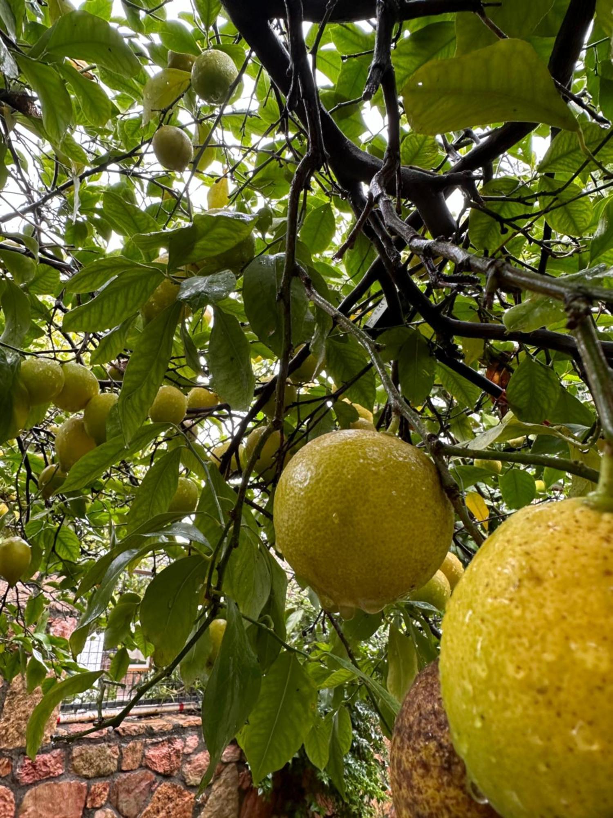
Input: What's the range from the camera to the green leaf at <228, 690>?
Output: 32.8 centimeters
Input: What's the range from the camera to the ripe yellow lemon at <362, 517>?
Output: 27.1 centimeters
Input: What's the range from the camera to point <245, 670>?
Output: 33.3 centimeters
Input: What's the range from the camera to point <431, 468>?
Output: 28.7 centimeters
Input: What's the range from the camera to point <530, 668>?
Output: 18.7 centimeters
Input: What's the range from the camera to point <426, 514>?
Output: 27.4 centimeters
